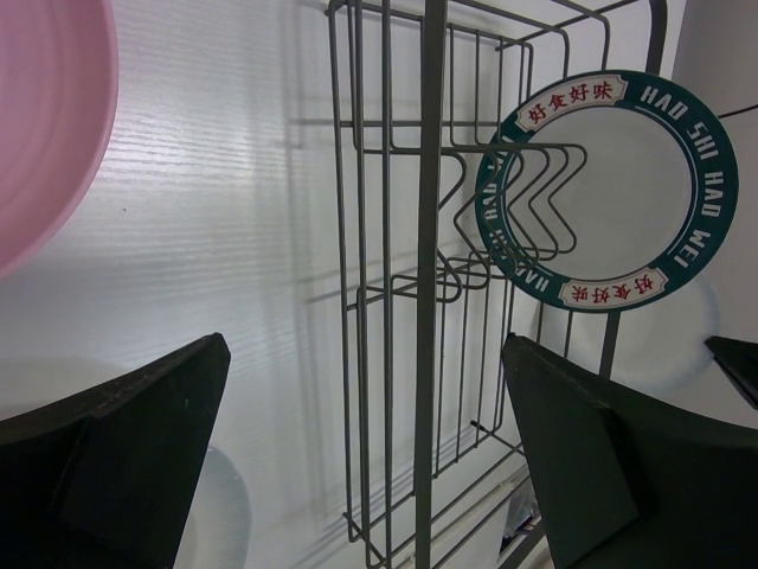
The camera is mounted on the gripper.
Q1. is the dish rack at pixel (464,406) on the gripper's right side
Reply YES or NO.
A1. YES

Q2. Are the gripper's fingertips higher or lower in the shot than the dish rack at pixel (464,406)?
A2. higher

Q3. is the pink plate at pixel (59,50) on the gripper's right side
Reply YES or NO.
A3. NO

